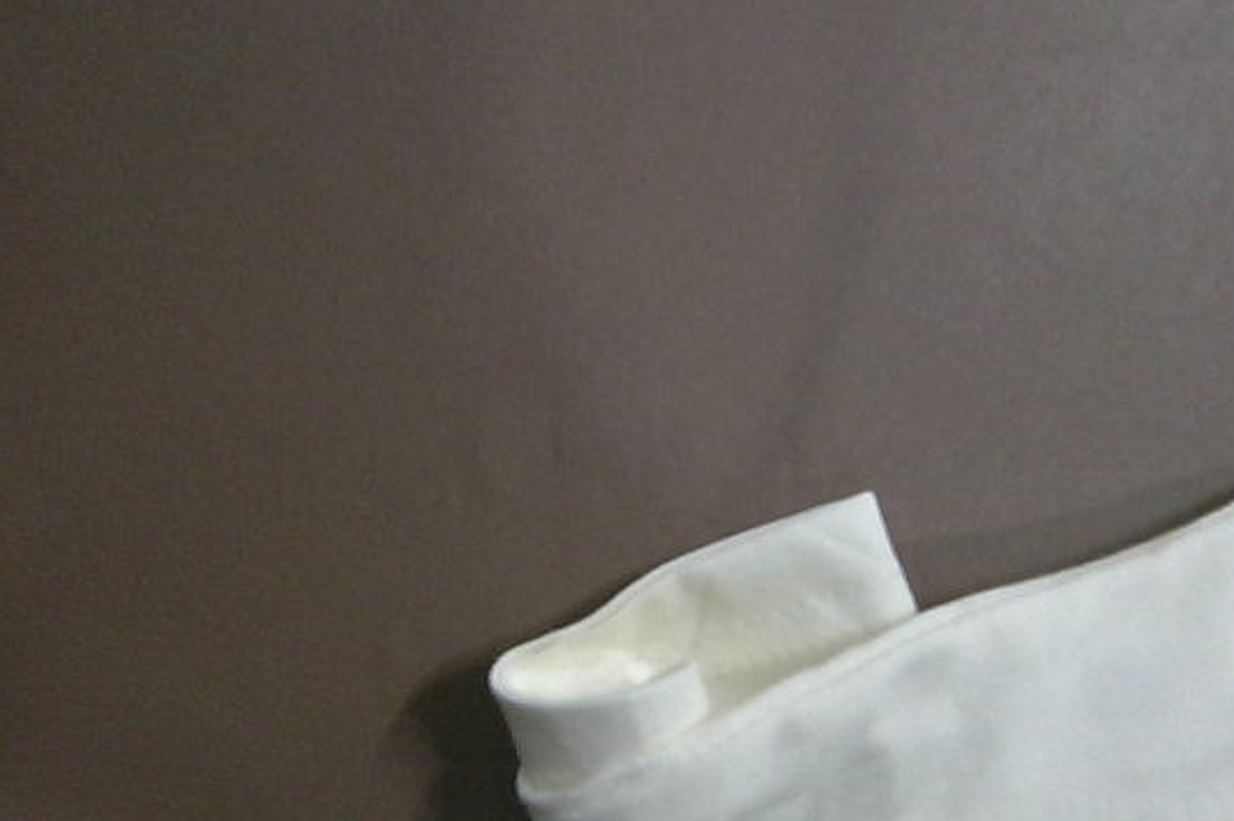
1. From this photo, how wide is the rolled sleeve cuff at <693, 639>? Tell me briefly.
The physical width of the rolled sleeve cuff at <693, 639> comes out to 0.02 m.
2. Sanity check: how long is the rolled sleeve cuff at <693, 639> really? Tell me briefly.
Taking its longest dimension, the rolled sleeve cuff at <693, 639> measures about 0.06 m.
